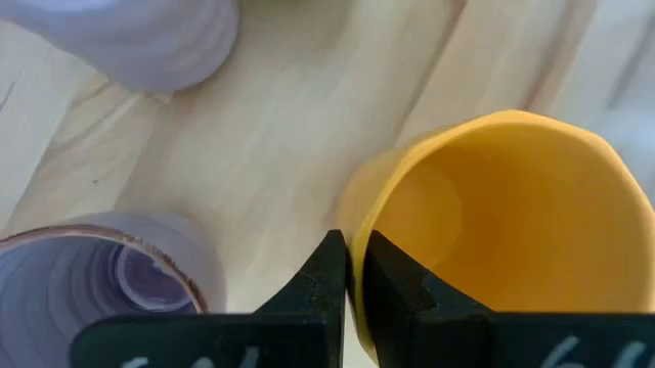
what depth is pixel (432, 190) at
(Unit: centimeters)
About 16.3 cm
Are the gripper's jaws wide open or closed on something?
Closed on a rim
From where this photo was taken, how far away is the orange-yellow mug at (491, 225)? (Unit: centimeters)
About 15.2 cm
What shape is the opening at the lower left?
Round
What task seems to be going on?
The gripper seems to be grasping a cup by its rim.
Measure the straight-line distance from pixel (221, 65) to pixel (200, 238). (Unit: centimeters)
About 10.8 cm
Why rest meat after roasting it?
Resting lets the juices settle so less runs out when it is cut.
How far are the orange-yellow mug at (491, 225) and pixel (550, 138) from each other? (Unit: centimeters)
About 6.0 cm
